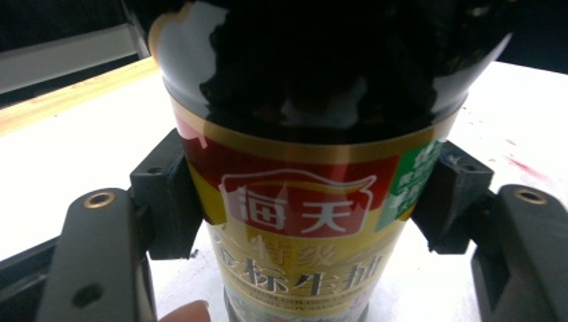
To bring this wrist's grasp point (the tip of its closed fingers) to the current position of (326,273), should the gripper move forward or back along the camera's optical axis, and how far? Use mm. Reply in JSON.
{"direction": "back", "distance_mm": 29}

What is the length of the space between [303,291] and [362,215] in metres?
0.034

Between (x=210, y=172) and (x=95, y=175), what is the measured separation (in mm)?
237

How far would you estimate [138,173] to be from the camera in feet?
0.245

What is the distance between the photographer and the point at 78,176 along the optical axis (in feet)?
0.790

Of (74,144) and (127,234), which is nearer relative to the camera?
(127,234)

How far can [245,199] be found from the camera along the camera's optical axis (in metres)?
0.065

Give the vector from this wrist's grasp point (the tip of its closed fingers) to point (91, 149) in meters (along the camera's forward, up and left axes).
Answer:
(0.173, 0.007, 0.192)

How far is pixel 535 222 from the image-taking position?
63mm

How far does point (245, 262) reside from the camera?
8.1 cm

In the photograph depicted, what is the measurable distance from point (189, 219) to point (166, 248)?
0.010m

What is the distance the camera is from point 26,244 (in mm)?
170

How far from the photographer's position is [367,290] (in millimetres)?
98

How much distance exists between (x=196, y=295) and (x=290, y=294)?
0.136 meters

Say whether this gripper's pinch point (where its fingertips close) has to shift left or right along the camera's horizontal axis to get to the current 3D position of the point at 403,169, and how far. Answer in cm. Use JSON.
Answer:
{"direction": "right", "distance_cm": 2.1}

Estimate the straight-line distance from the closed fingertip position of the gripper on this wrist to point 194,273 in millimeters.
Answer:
152

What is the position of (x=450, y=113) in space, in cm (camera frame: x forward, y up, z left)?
(5.8, 1.0, -3.3)

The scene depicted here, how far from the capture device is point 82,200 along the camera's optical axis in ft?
0.235

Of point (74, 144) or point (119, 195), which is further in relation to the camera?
point (74, 144)

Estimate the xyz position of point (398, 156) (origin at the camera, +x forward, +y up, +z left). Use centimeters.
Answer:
(5.8, 0.1, -2.3)

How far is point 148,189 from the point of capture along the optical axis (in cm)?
7.5

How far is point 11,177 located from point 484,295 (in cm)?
28.1

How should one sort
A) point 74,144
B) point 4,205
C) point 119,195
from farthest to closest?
1. point 74,144
2. point 4,205
3. point 119,195

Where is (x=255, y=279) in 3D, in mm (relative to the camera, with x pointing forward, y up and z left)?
(85, -35, 9)

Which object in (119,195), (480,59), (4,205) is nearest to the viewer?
(480,59)
